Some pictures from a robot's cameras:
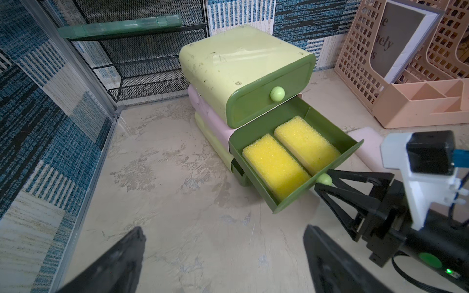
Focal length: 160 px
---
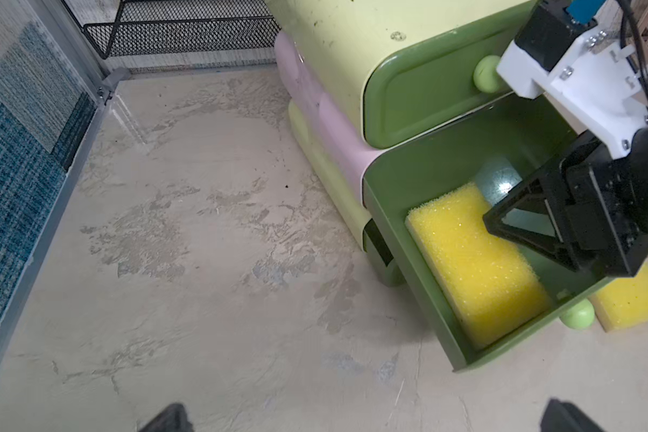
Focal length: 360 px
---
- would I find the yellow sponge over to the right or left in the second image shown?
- right
